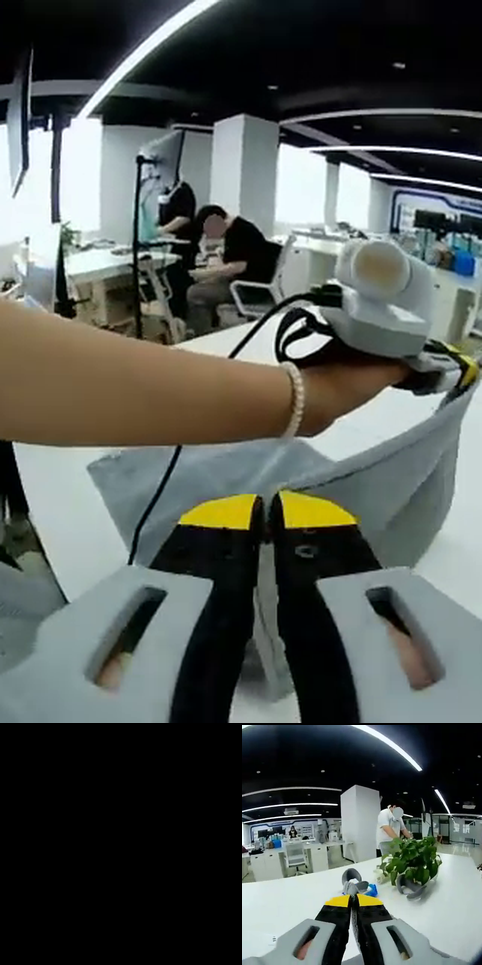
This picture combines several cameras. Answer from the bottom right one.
Input: Tell me the distance from the viewpoint to the potted plant at x=411, y=857. In m, please. Reply in plain English.
Output: I'd estimate 0.49 metres.
Input: Give an estimate of the distance between the potted plant at x=411, y=857 and pixel x=343, y=838. In m, please. Reply in plain English.
Output: About 3.55 metres apart.
Input: Need the closer of pixel x=391, y=902 and pixel x=353, y=859 to the camera. Reply in plain English.
Output: Pixel x=391, y=902 is in front.
Input: From this vantage point, how far off is pixel x=343, y=838 (m)? Reply in plain English.
Output: Looks like 3.90 metres.
Input: Pixel x=289, y=807 farther than pixel x=362, y=799 by (m)? Reply in plain English.
Output: Roughly 1.40 metres.
Input: Tell me how far into the scene pixel x=371, y=809 sits, measured from the camera. In m, please. Reply in plain English.
Output: I'd estimate 3.49 metres.
Input: Judging from the image, how far is pixel x=362, y=799 from pixel x=353, y=859 (m)? Reply in plain English.
Output: 2.01 metres
